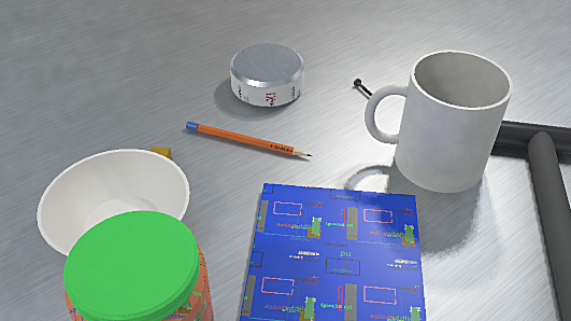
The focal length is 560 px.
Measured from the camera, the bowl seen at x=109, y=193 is 52.8 centimeters away.
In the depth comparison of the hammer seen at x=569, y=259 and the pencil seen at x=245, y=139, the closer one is the hammer.
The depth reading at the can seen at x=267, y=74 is 61.8 centimeters.
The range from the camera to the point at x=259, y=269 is 46.6 centimeters.
